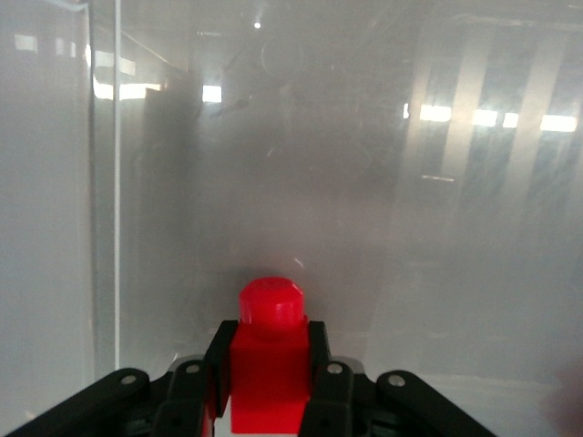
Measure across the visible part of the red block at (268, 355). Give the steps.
Actual span ~ 2.9 cm
Edge pixels: (230, 355), (308, 355)
Apparent span = 308 - 230 = 78 px
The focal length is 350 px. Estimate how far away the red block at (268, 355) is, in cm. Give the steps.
Distance = focal length * actual span / apparent span = 350 * 2.9 / 78 = 13.0 cm
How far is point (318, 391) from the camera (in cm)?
10.2
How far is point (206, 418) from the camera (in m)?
0.09
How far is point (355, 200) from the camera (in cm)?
15.0
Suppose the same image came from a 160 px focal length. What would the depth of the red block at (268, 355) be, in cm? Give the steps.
Distance = focal length * actual span / apparent span = 160 * 2.9 / 78 = 5.9 cm
